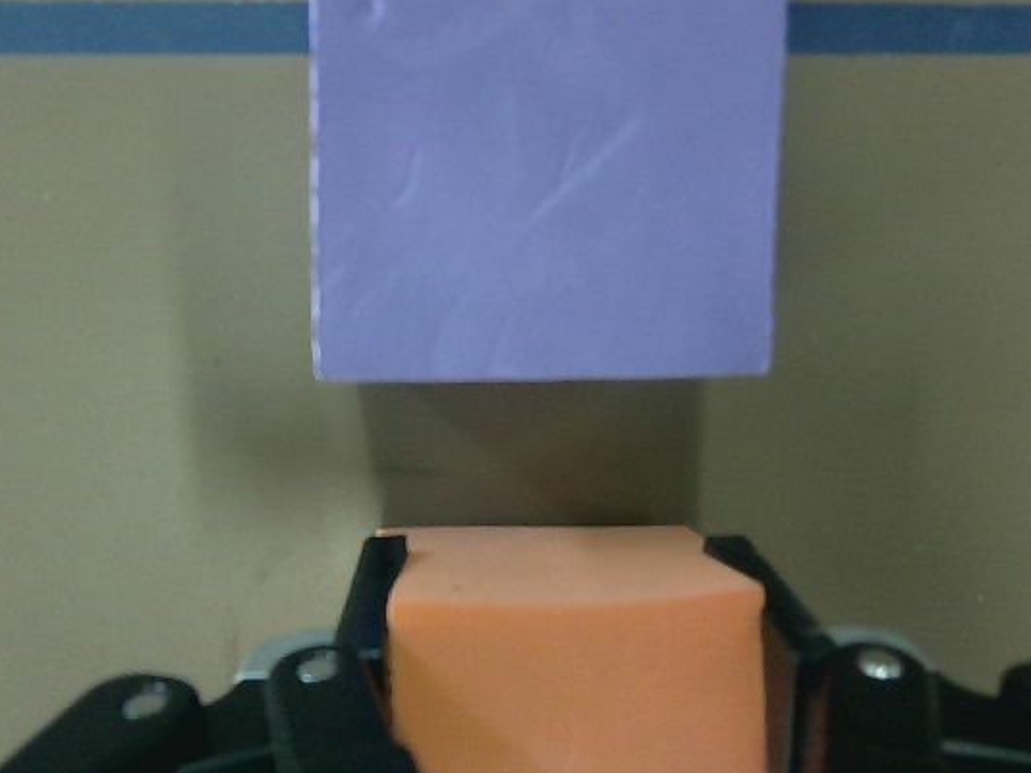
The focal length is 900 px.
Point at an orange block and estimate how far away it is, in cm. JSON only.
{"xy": [578, 677], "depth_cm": 12.2}
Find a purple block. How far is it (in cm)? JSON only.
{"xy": [547, 91], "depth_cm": 11.6}
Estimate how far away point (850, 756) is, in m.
0.087
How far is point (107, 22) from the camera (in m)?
0.169
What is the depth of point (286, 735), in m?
0.096
